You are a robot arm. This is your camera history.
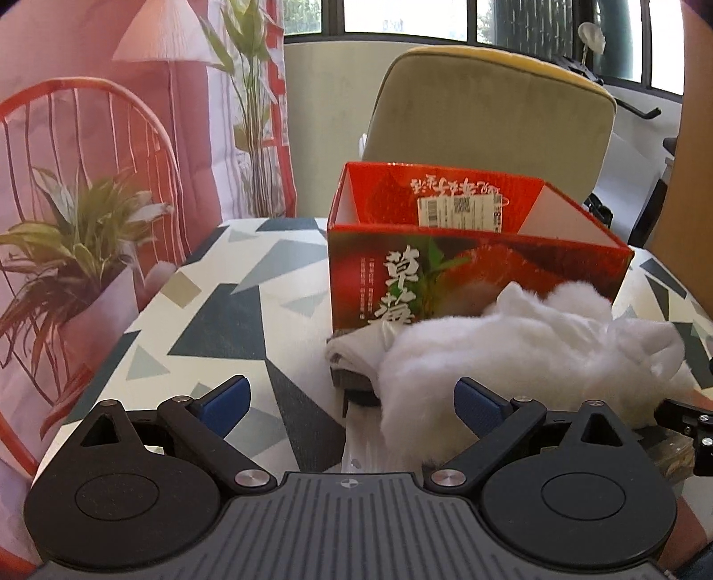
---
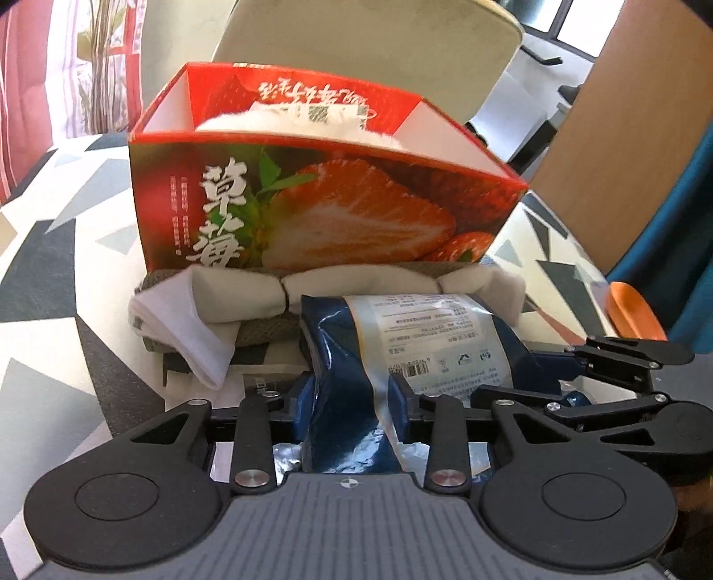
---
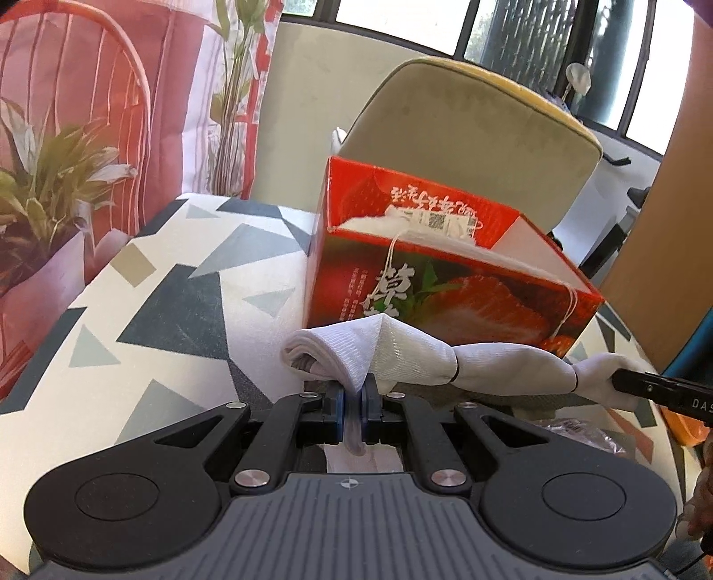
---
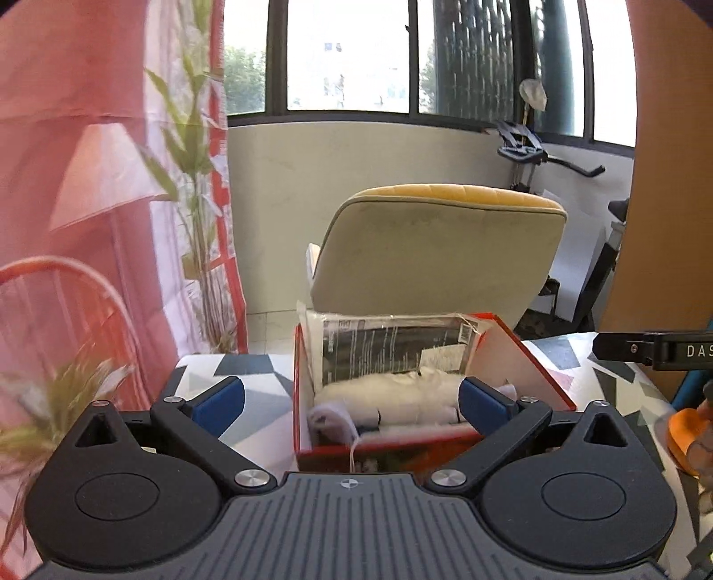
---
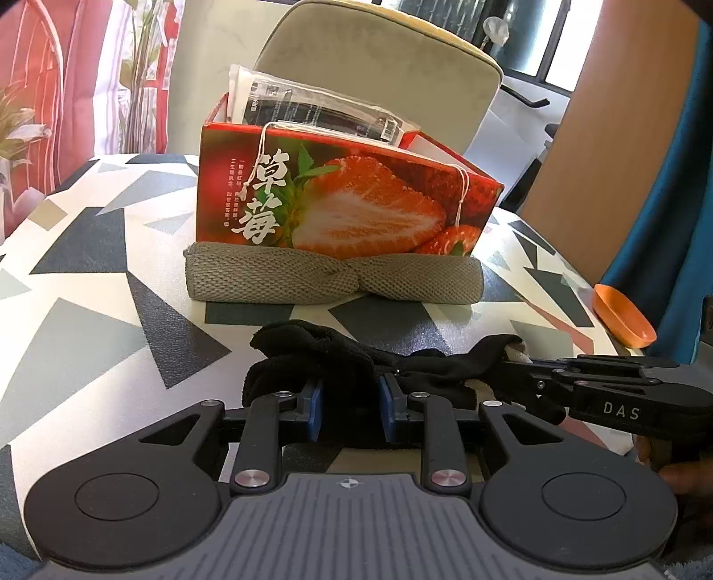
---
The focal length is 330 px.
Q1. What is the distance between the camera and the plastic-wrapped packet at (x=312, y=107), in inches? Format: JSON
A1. {"value_in": 15.0}

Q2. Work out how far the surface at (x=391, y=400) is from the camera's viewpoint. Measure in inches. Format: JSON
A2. {"value_in": 4.3}

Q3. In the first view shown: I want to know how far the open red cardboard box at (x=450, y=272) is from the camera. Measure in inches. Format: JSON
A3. {"value_in": 10.6}

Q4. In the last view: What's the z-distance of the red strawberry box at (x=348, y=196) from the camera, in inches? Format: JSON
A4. {"value_in": 11.3}

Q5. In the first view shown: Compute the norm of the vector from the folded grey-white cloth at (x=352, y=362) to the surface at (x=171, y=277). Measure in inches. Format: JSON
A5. {"value_in": 13.3}

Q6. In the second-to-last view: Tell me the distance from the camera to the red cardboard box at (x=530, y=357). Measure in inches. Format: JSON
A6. {"value_in": 15.4}

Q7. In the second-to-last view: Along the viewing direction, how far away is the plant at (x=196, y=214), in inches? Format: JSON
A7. {"value_in": 25.1}

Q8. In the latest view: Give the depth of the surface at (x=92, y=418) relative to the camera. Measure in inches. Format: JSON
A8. {"value_in": 5.8}

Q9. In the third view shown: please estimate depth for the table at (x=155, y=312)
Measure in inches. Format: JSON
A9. {"value_in": 11.5}

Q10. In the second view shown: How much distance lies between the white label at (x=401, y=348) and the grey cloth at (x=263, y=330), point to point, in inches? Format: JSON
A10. {"value_in": 3.6}

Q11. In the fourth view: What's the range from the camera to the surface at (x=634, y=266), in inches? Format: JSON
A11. {"value_in": 22.4}

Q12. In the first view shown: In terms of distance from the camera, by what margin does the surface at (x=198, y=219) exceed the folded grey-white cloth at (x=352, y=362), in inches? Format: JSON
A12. {"value_in": 11.0}

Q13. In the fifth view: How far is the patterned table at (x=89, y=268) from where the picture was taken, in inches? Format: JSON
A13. {"value_in": 9.2}

